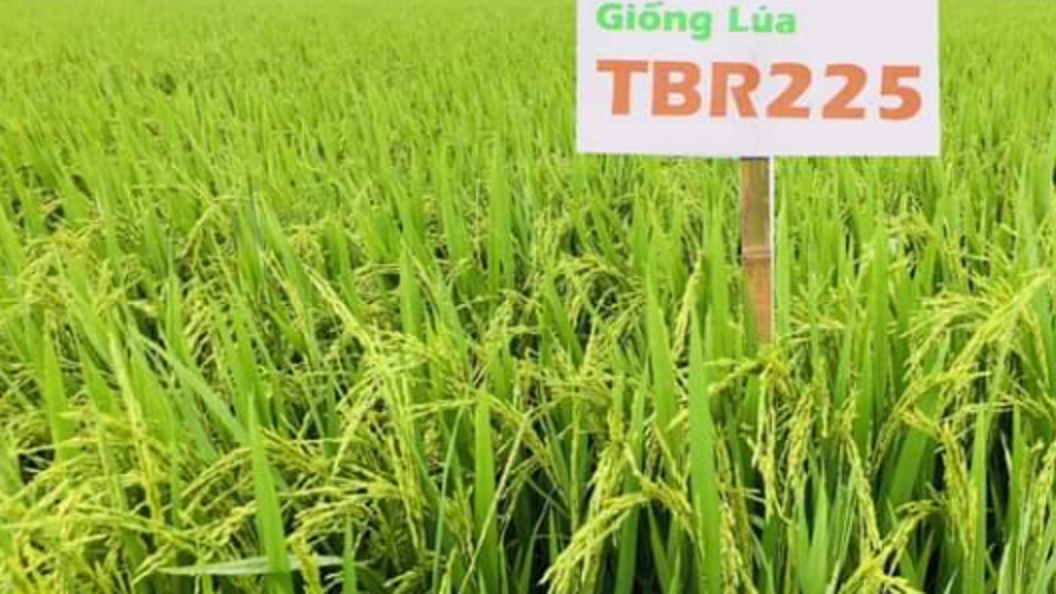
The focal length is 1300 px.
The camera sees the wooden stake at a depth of 209 cm.
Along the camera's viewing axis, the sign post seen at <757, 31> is 216 cm out.
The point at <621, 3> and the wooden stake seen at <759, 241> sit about 46 cm from each other.
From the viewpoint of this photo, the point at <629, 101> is 216 cm away.
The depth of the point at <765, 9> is 214 cm.
